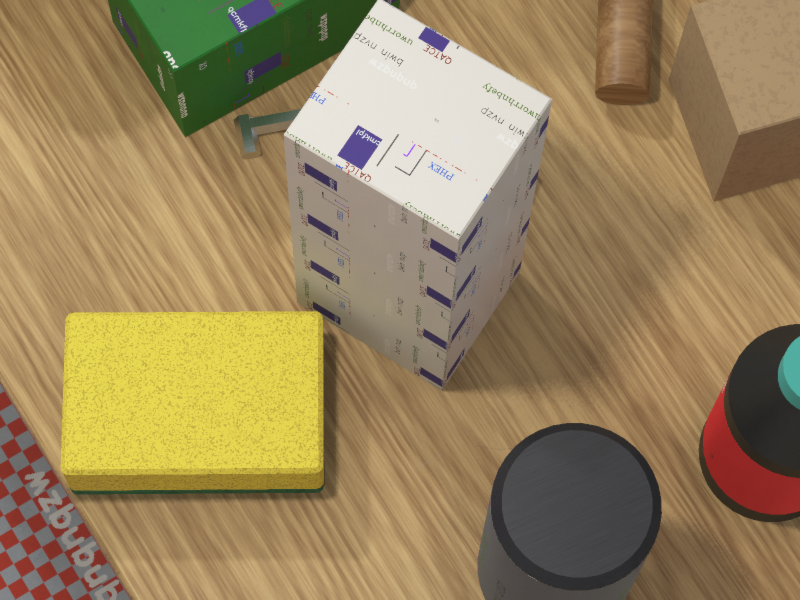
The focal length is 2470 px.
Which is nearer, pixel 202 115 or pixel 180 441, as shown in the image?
pixel 180 441

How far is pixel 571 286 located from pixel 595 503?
0.177 m

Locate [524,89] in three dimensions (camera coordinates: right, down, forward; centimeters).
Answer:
(4.6, -7.8, 91.5)

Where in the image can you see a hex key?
[258,126]

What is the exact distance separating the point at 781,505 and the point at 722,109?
6.69 inches

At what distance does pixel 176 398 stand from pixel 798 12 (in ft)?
1.024

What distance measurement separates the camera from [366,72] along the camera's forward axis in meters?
0.916

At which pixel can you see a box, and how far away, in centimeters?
(412,191), 90.1 centimeters

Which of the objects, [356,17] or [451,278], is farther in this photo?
[356,17]

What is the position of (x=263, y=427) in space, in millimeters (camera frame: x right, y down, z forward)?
(-58, 54, 1041)

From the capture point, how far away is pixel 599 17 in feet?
3.694

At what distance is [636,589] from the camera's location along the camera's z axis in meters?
1.060

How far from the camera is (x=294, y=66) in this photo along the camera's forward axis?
1.120 metres

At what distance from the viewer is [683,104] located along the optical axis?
1.119 metres

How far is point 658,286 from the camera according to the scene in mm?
1103

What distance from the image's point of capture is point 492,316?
1.097 meters

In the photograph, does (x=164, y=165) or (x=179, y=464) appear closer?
(x=179, y=464)

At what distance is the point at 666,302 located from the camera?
110.1cm

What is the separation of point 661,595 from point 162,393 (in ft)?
0.756
